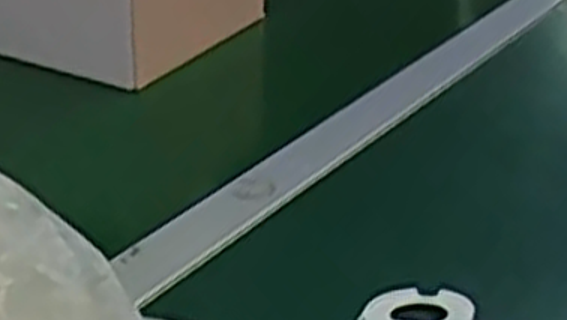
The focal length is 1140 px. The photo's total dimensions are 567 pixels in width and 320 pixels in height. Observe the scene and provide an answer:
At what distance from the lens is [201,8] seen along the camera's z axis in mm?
839

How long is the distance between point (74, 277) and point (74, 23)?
0.42m

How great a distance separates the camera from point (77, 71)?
828mm

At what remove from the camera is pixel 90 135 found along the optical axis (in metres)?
0.83

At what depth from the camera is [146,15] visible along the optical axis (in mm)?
785

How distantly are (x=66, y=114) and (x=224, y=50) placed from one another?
13.4cm

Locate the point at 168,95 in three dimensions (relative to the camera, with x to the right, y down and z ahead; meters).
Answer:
(-0.083, -0.047, 0.825)

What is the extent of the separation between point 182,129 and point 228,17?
3.96 inches

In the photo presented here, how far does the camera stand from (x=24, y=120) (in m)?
0.84

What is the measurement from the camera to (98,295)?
0.43 meters

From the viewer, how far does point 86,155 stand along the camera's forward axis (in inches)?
32.94

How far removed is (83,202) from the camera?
849 mm

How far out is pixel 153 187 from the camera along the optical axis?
82.7cm

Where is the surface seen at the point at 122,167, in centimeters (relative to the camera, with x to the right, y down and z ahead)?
(-11.6, 0.5, 82.8)

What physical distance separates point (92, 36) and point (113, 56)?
0.80 inches

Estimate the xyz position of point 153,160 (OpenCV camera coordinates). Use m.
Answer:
(-0.092, 0.000, 0.812)
